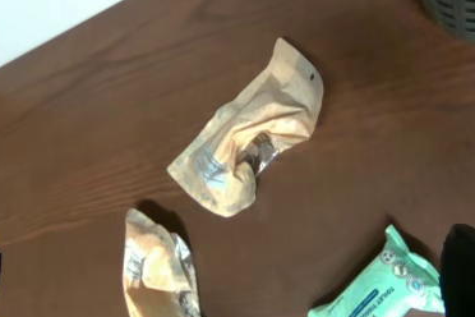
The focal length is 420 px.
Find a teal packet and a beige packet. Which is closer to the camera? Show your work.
Teal packet: pixel (396, 286), depth ≈ 35.4 cm
Beige packet: pixel (262, 123), depth ≈ 45.5 cm
Compare the depths: 35.4 < 45.5
Closer: teal packet
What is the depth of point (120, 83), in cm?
65.3
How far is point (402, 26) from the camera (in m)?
0.47
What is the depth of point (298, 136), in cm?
43.2
